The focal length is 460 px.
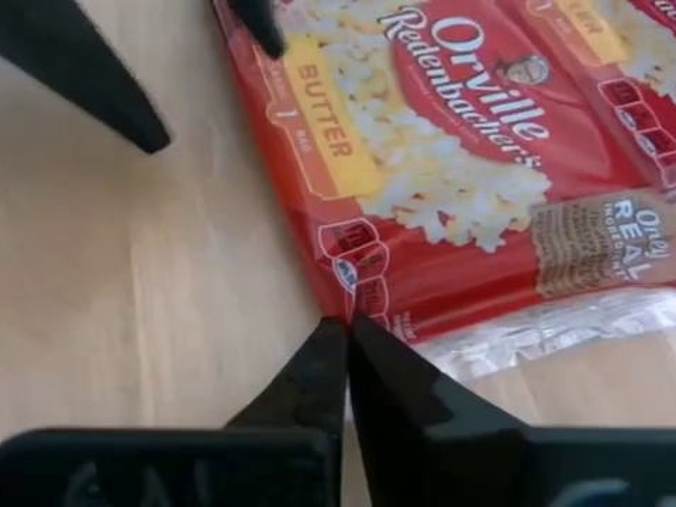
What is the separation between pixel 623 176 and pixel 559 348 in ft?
0.178

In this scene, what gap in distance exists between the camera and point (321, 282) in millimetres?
111

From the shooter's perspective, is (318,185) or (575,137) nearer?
(318,185)

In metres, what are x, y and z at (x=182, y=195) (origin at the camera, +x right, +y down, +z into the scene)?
(-0.042, -0.016, 0.120)

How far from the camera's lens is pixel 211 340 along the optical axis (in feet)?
0.344

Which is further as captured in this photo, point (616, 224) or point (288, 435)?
point (616, 224)

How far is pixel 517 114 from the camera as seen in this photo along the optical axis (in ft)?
0.462

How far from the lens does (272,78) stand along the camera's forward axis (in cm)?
13.6

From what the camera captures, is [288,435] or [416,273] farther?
[416,273]

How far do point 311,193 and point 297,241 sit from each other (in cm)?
1.3

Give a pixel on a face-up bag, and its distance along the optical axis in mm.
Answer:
[435, 127], 135 mm

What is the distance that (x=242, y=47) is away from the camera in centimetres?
13.9

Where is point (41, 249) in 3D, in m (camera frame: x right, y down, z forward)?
(-0.072, -0.001, 0.104)

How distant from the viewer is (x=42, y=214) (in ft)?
0.356

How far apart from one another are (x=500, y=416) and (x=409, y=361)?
2.0 centimetres

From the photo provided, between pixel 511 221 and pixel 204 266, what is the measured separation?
8.0cm

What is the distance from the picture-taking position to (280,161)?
123mm

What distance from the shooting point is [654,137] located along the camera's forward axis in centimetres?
14.5
